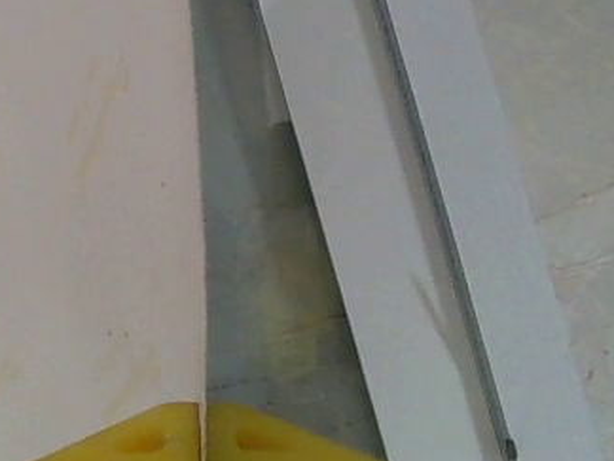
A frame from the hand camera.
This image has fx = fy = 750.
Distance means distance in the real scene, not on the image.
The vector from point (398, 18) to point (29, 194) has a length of 9.9 centimeters.
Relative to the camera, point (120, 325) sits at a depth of 17.9 centimeters.
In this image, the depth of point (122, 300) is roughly 17.9 centimeters.
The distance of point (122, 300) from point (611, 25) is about 14.1 centimeters.
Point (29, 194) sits 17.5 centimeters from the camera.
